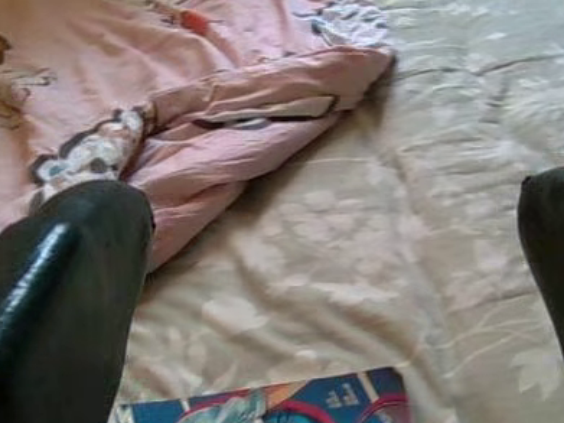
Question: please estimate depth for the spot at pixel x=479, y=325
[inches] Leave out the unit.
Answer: 11.4

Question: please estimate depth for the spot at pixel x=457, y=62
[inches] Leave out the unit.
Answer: 19.8

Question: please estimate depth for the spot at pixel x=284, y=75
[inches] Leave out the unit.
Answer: 17.0

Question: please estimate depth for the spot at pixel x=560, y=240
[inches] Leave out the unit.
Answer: 3.3

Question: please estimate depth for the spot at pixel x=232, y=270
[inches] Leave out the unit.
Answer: 13.7

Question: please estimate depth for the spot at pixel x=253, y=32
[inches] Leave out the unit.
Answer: 22.7

